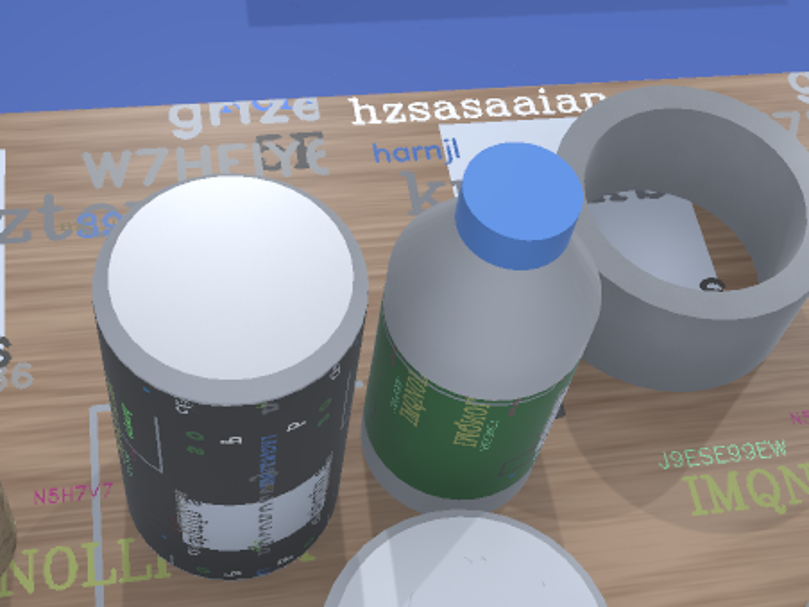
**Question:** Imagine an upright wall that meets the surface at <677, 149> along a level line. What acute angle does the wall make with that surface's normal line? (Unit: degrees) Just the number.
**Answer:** 90

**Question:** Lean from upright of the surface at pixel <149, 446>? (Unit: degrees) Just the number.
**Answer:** 0

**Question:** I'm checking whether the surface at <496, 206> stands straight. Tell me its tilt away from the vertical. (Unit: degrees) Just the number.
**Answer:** 90

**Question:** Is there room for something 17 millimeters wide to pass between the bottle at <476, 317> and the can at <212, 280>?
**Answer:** No

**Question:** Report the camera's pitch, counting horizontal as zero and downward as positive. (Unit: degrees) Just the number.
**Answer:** 57

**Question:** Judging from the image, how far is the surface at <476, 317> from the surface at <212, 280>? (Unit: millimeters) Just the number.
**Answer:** 68

